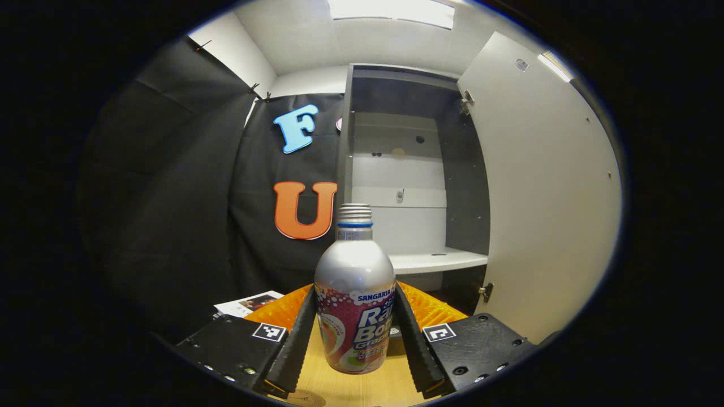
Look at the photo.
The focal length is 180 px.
The range from the camera to the bottle at pixel column 354, row 293 is 9.9 centimetres.
The range from the camera to the spot at column 440, row 202 is 60.4 centimetres.
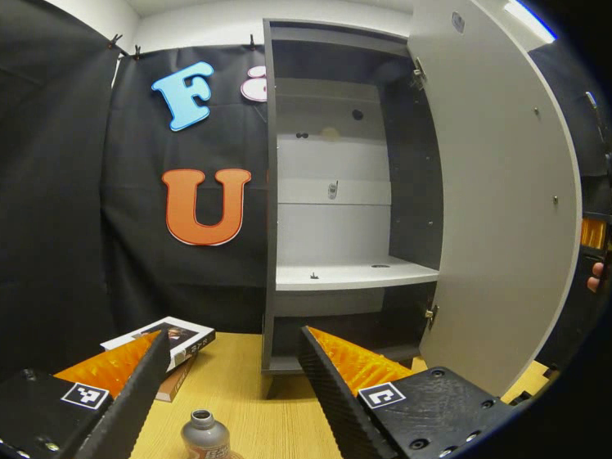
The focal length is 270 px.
The range from the camera to the spot at column 29, row 269 is 44.0 centimetres.
The range from the camera to the spot at column 265, row 168 is 85.5 centimetres.
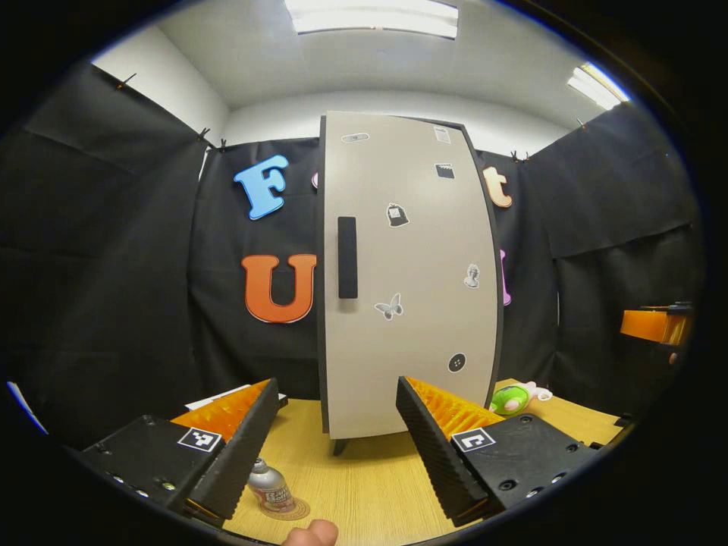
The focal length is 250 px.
The range from the camera to the cabinet at pixel column 411, row 280 is 41.5 centimetres.
The range from the camera to the spot at column 417, row 435 is 9.7 centimetres.
